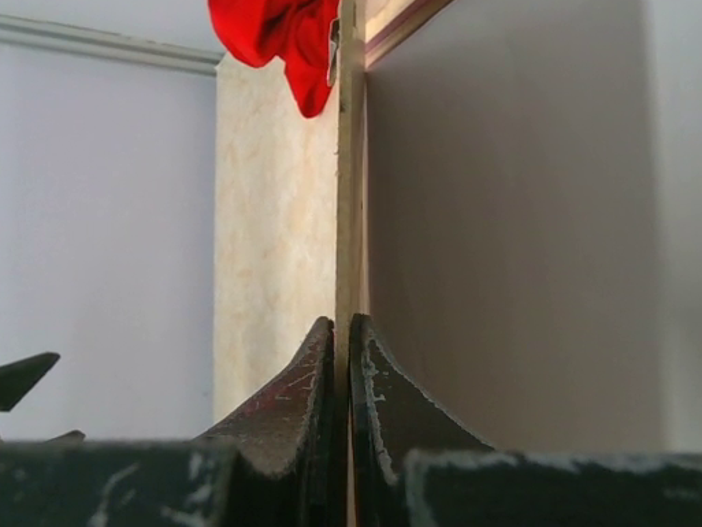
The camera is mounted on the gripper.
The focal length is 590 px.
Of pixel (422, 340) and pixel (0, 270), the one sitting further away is pixel (0, 270).
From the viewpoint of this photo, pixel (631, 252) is 229 mm away.
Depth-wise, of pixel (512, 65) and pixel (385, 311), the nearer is pixel (512, 65).
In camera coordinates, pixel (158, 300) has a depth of 886 mm.
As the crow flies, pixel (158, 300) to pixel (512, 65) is 714 mm.
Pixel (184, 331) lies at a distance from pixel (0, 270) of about 259 mm.
